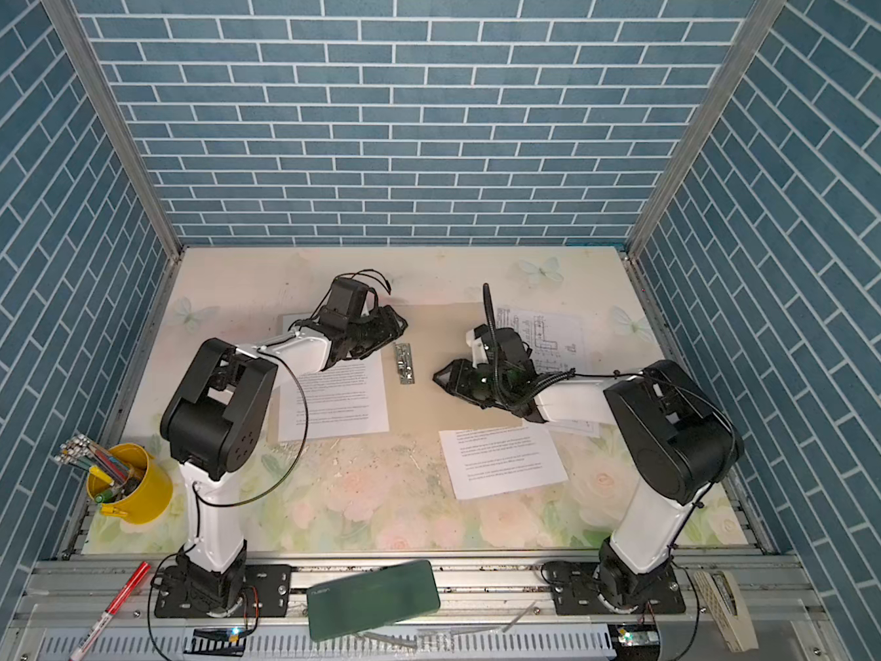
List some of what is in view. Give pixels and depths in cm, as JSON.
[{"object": "coloured pencils bundle", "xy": [108, 477], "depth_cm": 75.7}, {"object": "green phone", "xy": [396, 593], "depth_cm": 73.6}, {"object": "yellow pencil cup", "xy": [133, 487], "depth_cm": 73.9}]
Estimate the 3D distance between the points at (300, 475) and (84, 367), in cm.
45.8
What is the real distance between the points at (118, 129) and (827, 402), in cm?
133.8
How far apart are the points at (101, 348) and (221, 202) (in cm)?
42.9
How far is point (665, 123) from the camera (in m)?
1.02
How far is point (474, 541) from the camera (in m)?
0.80
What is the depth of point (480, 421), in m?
0.93
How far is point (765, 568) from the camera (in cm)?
79.3
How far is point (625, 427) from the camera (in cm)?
52.8
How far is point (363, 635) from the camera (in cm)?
71.4
